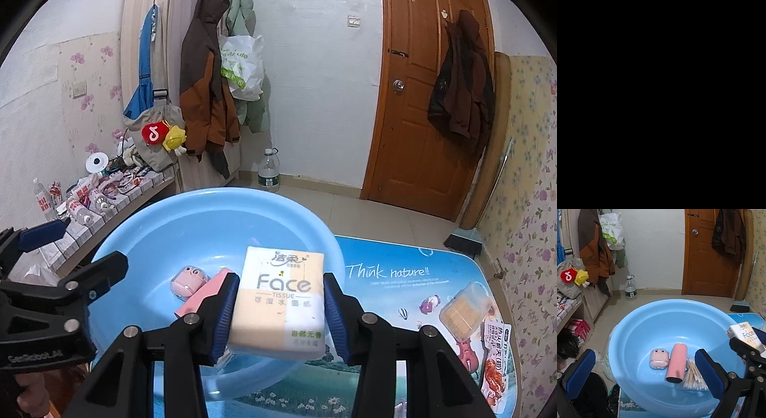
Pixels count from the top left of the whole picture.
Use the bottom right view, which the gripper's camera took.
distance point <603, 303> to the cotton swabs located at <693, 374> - 133cm.
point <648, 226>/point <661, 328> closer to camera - Point <661, 328>.
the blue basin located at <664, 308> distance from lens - 29cm.
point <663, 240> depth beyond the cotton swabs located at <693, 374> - 106cm.
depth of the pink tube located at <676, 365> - 22cm.
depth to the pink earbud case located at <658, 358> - 23cm.
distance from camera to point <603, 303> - 128cm.
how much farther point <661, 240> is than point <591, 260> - 52cm.
